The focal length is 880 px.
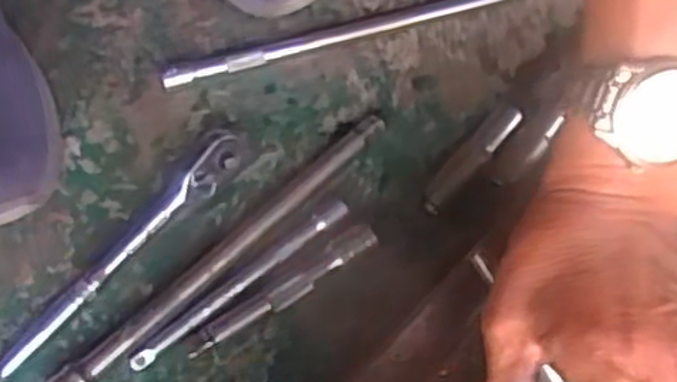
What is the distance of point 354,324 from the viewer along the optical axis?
51.2cm

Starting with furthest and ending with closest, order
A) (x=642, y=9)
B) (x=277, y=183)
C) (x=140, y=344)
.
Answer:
(x=277, y=183) > (x=140, y=344) > (x=642, y=9)

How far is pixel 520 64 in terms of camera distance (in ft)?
1.838

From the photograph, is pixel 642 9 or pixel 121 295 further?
pixel 121 295

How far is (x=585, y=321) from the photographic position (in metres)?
0.307

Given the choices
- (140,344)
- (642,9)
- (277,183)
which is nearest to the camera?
(642,9)

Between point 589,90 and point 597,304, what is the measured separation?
8.1cm

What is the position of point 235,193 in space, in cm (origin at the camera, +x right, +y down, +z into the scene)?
(-6.2, 0.1, 53.2)

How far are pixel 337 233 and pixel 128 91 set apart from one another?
16.1 centimetres

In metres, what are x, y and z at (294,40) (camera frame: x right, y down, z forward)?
(-0.028, -0.094, 0.553)

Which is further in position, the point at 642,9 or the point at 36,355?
the point at 36,355

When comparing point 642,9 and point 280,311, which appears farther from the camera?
point 280,311

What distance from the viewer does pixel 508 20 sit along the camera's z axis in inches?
22.34

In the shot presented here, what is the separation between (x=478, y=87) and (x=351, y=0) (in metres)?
0.101

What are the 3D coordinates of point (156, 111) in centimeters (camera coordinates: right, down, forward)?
(-11.4, -4.9, 54.6)

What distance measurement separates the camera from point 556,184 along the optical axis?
1.138 ft

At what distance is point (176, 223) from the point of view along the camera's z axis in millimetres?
519

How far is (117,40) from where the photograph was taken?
0.561 metres

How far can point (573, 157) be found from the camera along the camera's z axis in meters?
0.342

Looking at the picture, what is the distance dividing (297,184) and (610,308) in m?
0.248

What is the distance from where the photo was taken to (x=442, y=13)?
57.1 centimetres

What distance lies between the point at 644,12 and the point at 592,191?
0.069 metres

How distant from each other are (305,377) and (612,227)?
226mm
